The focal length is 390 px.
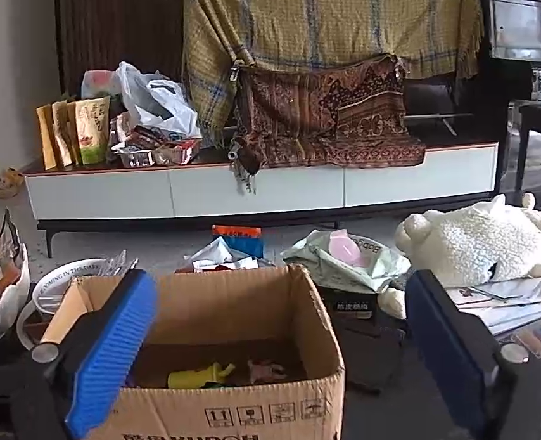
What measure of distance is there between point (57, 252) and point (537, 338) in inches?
69.17

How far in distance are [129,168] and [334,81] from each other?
870 mm

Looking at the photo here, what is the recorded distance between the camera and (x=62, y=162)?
57.15 inches

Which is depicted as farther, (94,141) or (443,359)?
(94,141)

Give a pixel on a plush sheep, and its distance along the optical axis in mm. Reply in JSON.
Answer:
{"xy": [482, 241], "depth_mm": 460}

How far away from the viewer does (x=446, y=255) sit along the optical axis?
0.47 meters

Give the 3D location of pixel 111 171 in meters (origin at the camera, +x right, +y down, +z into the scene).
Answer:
(-0.605, -0.171, 1.389)

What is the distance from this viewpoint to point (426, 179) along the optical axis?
141.1 centimetres

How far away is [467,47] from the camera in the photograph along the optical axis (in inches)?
53.58

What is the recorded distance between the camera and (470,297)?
0.47 m

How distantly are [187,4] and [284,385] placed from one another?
1.47 meters

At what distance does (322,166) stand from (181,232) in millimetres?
697

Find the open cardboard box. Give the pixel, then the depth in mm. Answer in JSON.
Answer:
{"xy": [216, 425], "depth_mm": 252}

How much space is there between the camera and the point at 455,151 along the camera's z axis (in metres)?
1.36

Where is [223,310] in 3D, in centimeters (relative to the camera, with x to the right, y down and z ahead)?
(-4.5, 8.9, 37.3)

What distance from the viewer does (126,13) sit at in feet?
4.91

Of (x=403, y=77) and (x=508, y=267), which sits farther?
(x=403, y=77)

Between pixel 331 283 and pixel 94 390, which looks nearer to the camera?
pixel 94 390

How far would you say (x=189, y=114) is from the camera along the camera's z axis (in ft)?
4.78
